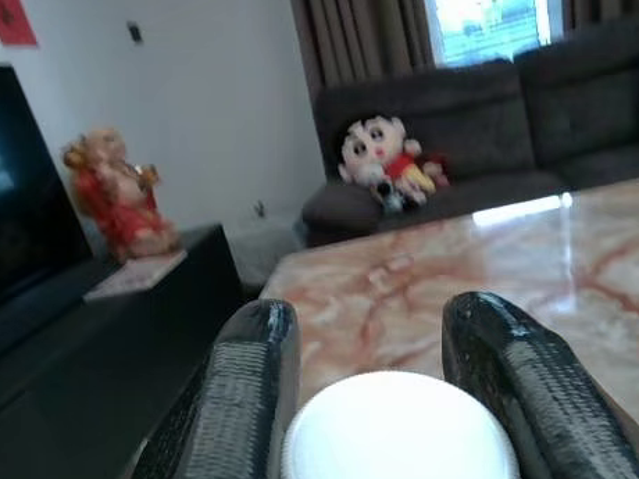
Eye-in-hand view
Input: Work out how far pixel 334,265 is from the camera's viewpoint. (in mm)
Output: 708 millimeters.
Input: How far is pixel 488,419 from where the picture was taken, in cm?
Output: 6.7 centimeters.
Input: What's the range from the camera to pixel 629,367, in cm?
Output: 34.9 centimeters.
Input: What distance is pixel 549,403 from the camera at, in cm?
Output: 6.2 centimeters.
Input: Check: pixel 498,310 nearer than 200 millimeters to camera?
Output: Yes.
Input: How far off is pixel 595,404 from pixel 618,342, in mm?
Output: 367 millimeters.
